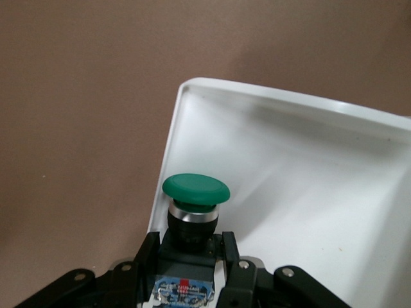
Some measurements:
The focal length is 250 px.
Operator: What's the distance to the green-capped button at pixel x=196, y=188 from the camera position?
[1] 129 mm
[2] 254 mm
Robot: 1
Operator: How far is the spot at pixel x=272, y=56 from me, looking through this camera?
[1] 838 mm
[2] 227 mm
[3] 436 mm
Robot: 2
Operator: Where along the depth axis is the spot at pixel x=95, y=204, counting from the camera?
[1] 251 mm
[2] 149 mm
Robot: 1
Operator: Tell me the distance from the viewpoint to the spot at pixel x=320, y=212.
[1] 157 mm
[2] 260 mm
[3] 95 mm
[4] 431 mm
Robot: 1
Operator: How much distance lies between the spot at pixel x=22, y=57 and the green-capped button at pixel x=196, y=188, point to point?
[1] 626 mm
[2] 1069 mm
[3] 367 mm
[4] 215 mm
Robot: 4
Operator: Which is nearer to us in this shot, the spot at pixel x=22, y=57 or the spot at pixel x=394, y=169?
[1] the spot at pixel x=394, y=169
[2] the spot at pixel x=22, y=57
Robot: 1
